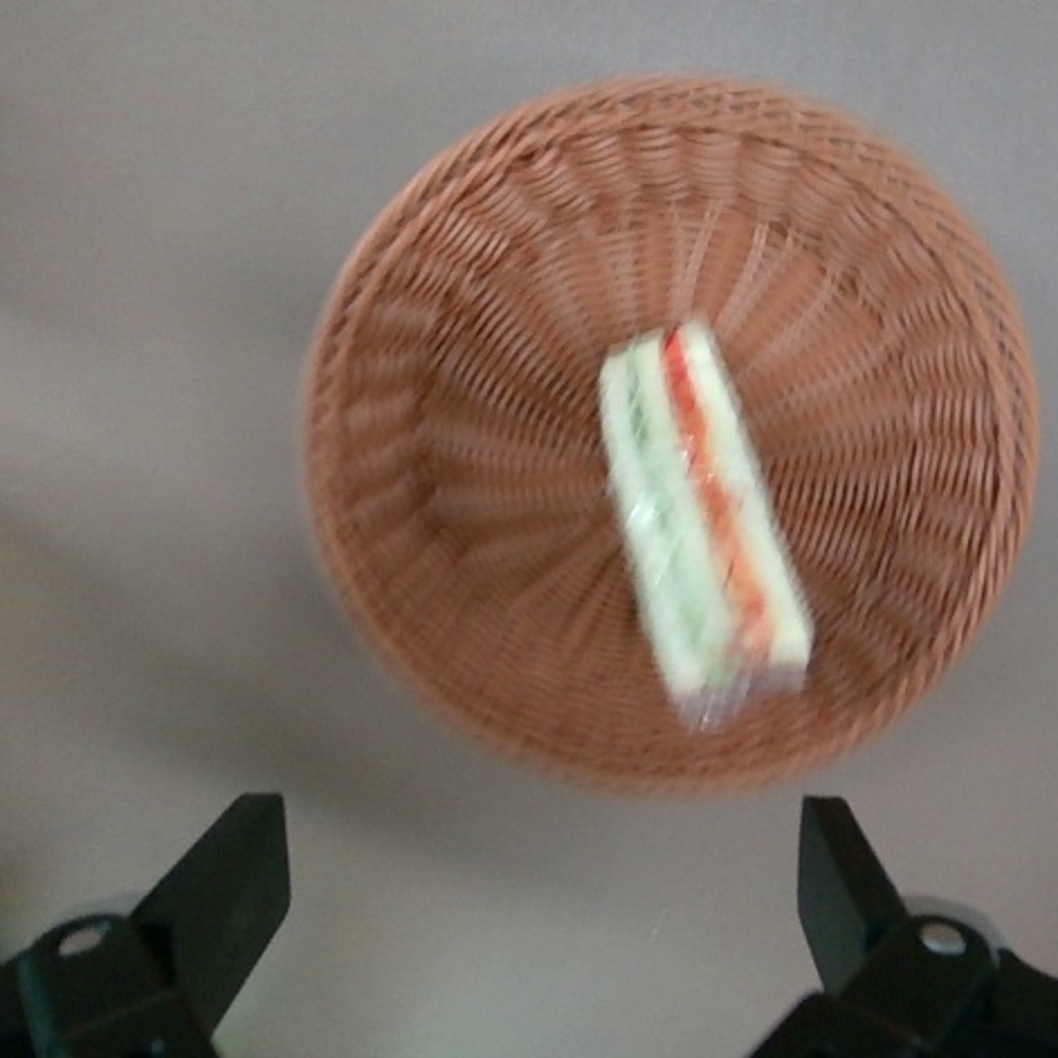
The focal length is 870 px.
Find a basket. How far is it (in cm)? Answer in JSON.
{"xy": [430, 385], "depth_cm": 38.8}
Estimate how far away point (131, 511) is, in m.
0.434
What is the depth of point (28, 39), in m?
0.367
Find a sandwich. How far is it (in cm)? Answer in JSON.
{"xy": [699, 520], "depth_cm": 30.8}
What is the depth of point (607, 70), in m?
0.351
